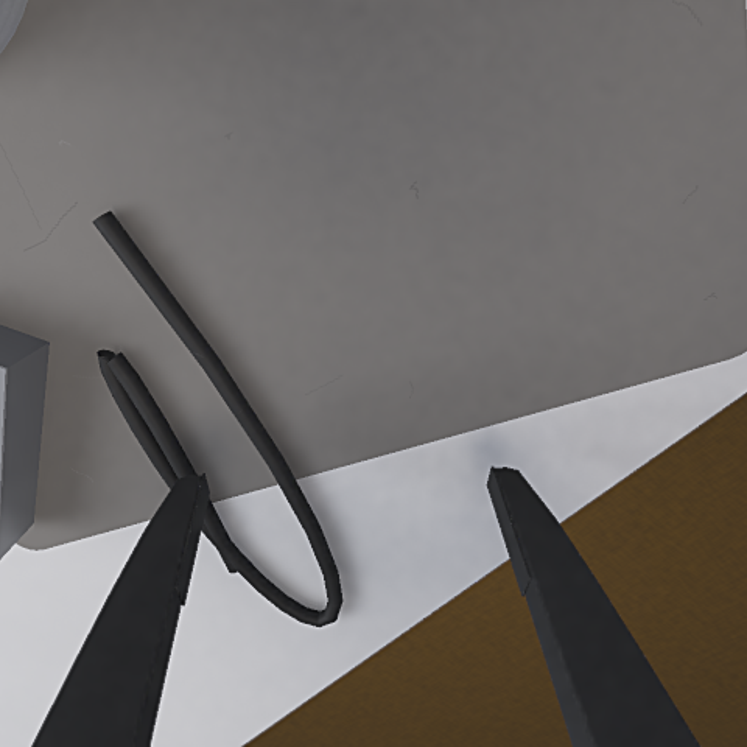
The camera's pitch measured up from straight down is 26°.
